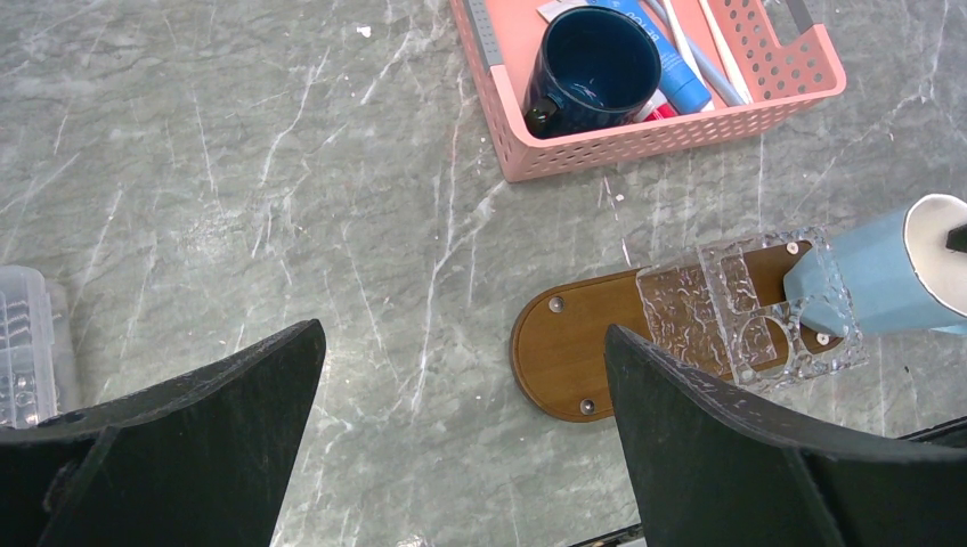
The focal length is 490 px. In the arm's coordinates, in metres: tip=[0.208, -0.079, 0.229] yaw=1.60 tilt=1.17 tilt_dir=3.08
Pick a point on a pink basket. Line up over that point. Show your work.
Pink basket: pixel (794, 73)
Spot straight below the gripper: (408, 379)
Gap right in the image ≈ 0.319 m
Gap up in the image ≈ 0.268 m
Image right, in the arm's axes = (cos(yaw), sin(yaw)) = (cos(1.60), sin(1.60)) = (-0.029, 1.000)
Image up, in the arm's axes = (-sin(yaw), cos(yaw)) = (-1.000, -0.029)
Move = gap right · image right + gap up · image up = 0.319 · (-0.029, 1.000) + 0.268 · (-1.000, -0.029) = (-0.277, 0.311) m
Goal = tip + move = (0.208, -0.079) + (-0.277, 0.311) = (-0.069, 0.232) m
Distance to move = √((-0.277)² + 0.311²) = 0.416 m
Lined up before moving (within 0.02 m)? 0.416 ≥ 0.02, so no
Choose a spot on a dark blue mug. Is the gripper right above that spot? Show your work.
Dark blue mug: pixel (595, 76)
Spot straight below the gripper: (408, 379)
Gap right in the image ≈ 0.142 m
Gap up in the image ≈ 0.253 m
Image right, in the arm's axes = (cos(yaw), sin(yaw)) = (cos(1.60), sin(1.60)) = (-0.029, 1.000)
Image up, in the arm's axes = (-sin(yaw), cos(yaw)) = (-1.000, -0.029)
Move = gap right · image right + gap up · image up = 0.142 · (-0.029, 1.000) + 0.253 · (-1.000, -0.029) = (-0.257, 0.135) m
Goal = tip + move = (0.208, -0.079) + (-0.257, 0.135) = (-0.049, 0.056) m
Distance to move = √((-0.257)² + 0.135²) = 0.290 m
Lined up (within 0.02 m)? 0.290 ≥ 0.02, so no
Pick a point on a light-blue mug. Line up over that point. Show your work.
Light-blue mug: pixel (901, 270)
Spot straight below the gripper: (408, 379)
Gap right in the image ≈ 0.286 m
Gap up in the image ≈ 0.063 m
Image right, in the arm's axes = (cos(yaw), sin(yaw)) = (cos(1.60), sin(1.60)) = (-0.029, 1.000)
Image up, in the arm's axes = (-sin(yaw), cos(yaw)) = (-1.000, -0.029)
Move = gap right · image right + gap up · image up = 0.286 · (-0.029, 1.000) + 0.063 · (-1.000, -0.029) = (-0.071, 0.284) m
Goal = tip + move = (0.208, -0.079) + (-0.071, 0.284) = (0.137, 0.205) m
Distance to move = √((-0.071)² + 0.284²) = 0.293 m
Lined up before moving (within 0.02 m)? 0.293 ≥ 0.02, so no
